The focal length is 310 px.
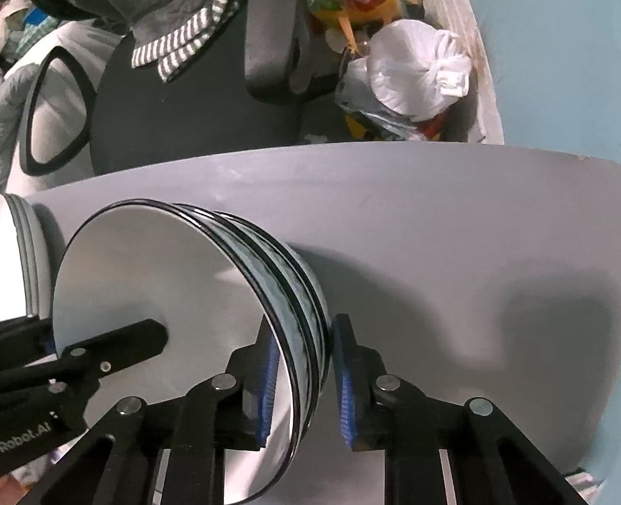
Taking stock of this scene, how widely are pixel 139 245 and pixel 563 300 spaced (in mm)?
217

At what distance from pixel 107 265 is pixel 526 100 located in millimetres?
405

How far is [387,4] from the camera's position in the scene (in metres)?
0.44

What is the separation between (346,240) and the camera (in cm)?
15.5

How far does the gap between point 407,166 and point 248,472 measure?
0.15 meters

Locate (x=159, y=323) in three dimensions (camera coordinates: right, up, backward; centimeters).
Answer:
(-8.3, -3.9, -15.2)

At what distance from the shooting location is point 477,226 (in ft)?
0.45

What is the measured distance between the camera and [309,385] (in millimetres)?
96

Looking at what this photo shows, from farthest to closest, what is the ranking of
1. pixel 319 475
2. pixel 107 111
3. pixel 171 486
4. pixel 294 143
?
1. pixel 107 111
2. pixel 294 143
3. pixel 319 475
4. pixel 171 486

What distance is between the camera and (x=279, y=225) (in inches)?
6.44

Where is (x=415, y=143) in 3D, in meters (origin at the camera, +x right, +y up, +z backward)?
(0.053, 0.054, -0.141)

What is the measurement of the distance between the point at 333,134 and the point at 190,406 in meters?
0.67

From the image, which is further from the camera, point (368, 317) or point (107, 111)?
point (107, 111)

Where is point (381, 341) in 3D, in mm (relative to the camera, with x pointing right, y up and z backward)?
(38, -47, -155)

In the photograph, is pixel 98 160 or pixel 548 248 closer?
pixel 548 248

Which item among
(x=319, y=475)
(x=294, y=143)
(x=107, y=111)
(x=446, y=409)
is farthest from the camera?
(x=107, y=111)

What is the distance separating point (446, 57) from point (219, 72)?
349 millimetres

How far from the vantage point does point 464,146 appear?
0.438 ft

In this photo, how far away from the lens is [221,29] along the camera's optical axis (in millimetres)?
378

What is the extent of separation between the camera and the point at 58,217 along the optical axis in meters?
0.22

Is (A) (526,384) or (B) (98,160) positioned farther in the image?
(B) (98,160)

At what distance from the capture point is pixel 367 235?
0.498 ft

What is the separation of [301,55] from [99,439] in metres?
0.29
